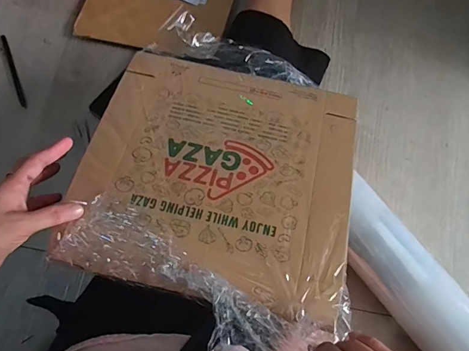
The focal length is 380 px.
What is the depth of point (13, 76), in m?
0.61
